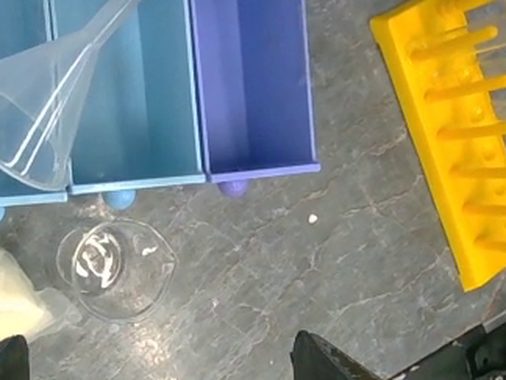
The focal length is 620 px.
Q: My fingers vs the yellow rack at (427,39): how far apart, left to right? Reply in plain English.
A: Estimate: 0.197 m to the right.
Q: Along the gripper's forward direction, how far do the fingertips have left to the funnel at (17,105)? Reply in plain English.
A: Around 0.119 m forward.
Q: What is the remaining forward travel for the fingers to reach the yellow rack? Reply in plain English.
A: Estimated 0.341 m.
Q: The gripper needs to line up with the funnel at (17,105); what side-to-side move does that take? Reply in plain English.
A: From here, 0.056 m to the left.
